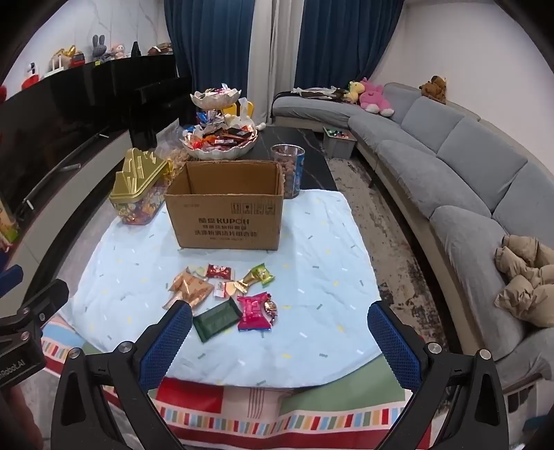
The surface at (106, 190) lies at roughly 1.236m from the camera.
The picture puts the surface at (321, 92) at a depth of 1.906m.
The camera depth at the surface at (272, 221) is 0.421m.
Relative to the camera, the surface at (346, 205) sits at a depth of 0.638m.
The distance from the camera to the surface at (425, 223) is 0.865m.
